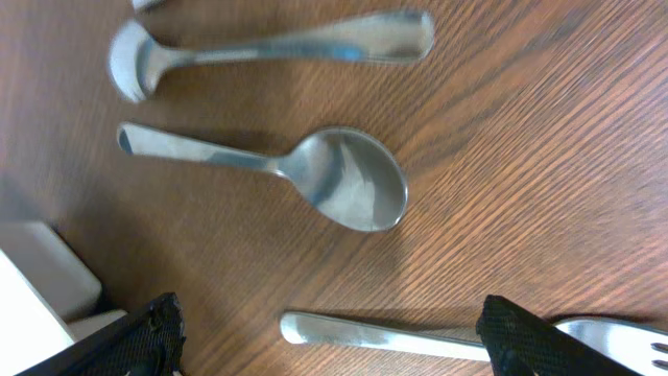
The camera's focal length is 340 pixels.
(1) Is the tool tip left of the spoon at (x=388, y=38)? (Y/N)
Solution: Y
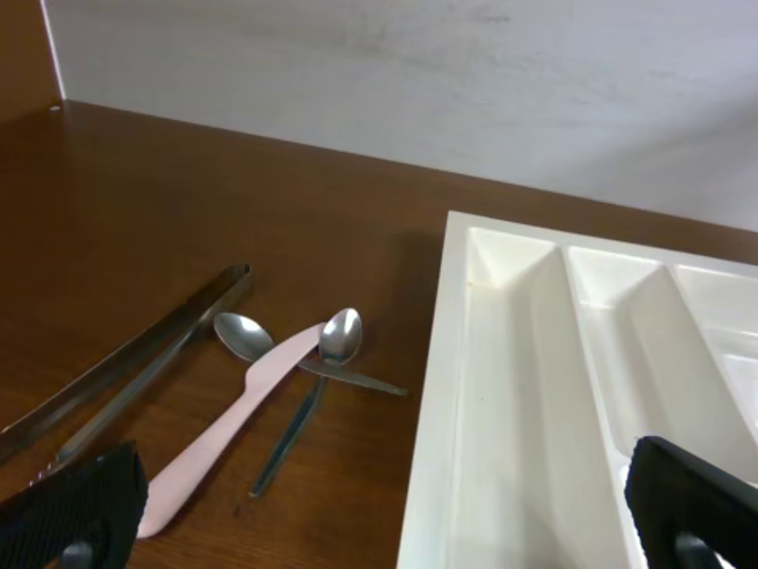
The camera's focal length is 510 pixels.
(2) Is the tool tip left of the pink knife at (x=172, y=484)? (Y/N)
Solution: N
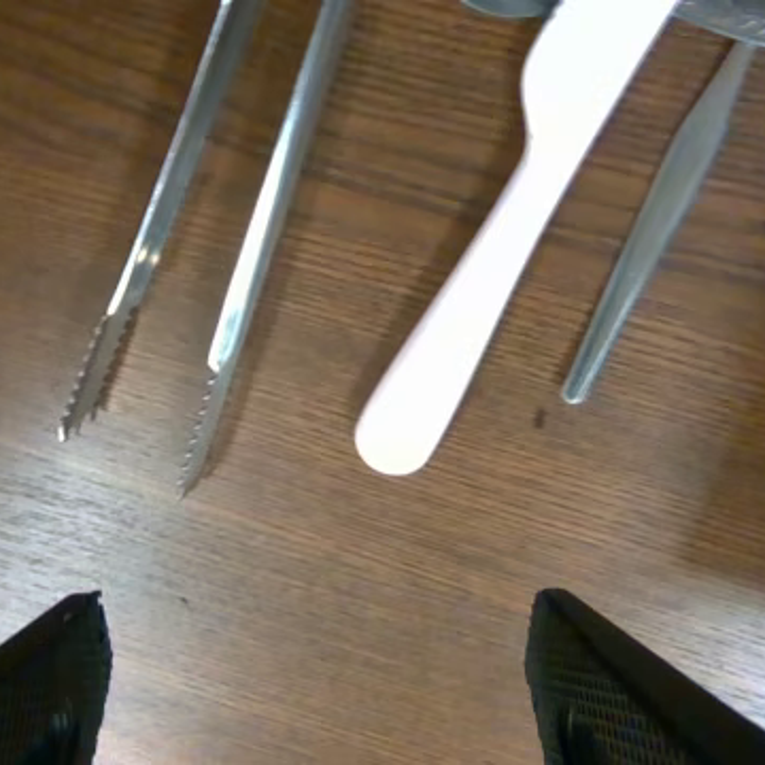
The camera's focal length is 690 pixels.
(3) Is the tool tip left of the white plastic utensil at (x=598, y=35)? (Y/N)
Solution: Y
